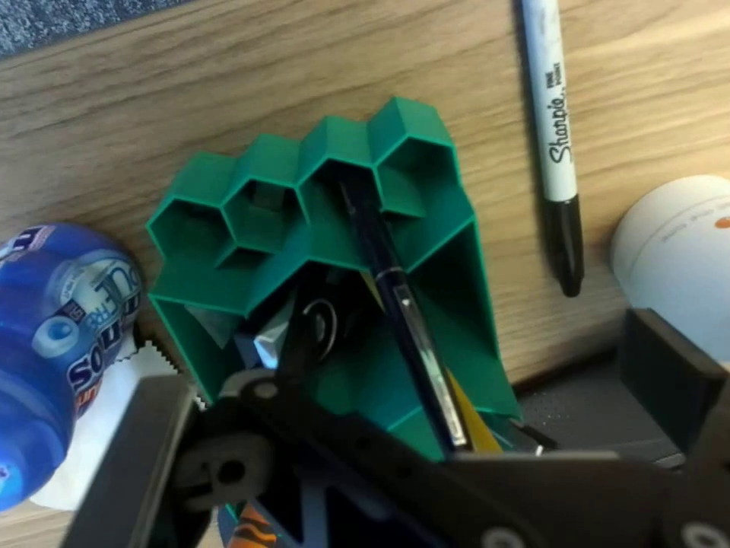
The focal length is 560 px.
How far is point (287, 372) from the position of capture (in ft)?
0.399

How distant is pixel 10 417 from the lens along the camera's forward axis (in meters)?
0.149

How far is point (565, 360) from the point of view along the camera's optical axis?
0.268 metres

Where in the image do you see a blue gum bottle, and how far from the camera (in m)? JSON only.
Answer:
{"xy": [6, 365], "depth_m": 0.155}

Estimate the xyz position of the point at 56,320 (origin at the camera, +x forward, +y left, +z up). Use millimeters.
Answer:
(177, 97, -15)

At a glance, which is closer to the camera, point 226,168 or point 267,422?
point 267,422

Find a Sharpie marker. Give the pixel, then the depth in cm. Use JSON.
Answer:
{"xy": [554, 122], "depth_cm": 19.9}

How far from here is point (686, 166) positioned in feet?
0.715

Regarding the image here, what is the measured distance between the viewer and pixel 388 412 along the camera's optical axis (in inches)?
6.99

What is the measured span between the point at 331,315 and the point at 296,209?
39 millimetres

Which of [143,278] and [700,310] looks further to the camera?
[143,278]

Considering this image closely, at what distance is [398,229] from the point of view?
0.618 ft

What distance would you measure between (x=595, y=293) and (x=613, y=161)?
0.201 feet

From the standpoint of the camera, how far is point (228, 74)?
0.196 m

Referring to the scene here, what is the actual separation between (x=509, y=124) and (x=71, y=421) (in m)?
0.179

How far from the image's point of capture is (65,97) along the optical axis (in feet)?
0.652

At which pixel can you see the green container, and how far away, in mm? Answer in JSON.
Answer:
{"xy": [332, 148], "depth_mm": 174}

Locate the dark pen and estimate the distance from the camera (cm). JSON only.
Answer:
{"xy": [393, 272], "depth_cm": 16.0}

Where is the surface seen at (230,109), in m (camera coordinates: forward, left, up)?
(0.202, 0.049, 0.059)

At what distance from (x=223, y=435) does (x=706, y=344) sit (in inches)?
5.55

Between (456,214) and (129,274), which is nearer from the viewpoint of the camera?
(456,214)
